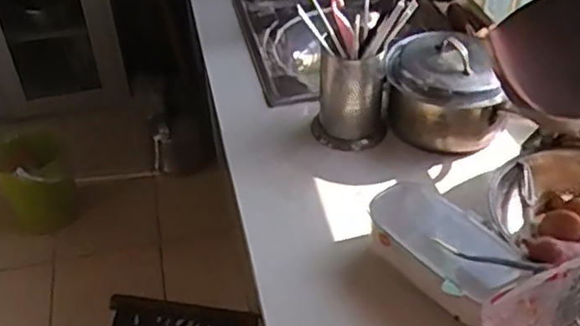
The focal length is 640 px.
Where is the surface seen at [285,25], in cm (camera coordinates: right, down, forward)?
(-1.0, -29.2, 136.9)

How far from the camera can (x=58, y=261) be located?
1880 mm

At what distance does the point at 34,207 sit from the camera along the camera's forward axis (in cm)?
182.9

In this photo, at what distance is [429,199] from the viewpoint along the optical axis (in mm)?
834

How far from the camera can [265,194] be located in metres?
0.931

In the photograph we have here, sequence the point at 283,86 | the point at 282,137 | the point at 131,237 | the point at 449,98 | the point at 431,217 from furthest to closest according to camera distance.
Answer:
the point at 131,237, the point at 283,86, the point at 282,137, the point at 449,98, the point at 431,217

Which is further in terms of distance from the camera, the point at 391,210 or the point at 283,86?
the point at 283,86

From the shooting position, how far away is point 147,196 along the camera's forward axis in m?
1.956

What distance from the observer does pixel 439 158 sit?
101.5 cm

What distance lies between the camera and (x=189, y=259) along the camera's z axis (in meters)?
1.811

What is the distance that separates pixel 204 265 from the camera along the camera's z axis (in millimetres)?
1812

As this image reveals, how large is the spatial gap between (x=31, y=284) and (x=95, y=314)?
0.202 meters

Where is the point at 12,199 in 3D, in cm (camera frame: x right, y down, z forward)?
(-78.0, 10.3, 180.2)

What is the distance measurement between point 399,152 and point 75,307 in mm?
1258

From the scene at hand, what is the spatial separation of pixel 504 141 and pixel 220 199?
1.046m

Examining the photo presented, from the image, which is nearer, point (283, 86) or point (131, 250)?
point (283, 86)

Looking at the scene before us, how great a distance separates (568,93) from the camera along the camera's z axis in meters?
0.471

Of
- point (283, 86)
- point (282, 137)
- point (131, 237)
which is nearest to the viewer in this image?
point (282, 137)

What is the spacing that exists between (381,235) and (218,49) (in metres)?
0.596

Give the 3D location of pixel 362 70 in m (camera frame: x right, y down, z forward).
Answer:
(0.111, -0.141, 0.985)

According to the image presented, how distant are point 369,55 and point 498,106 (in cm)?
20.6

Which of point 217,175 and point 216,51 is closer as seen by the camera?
point 216,51

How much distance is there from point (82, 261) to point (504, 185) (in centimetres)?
137.4
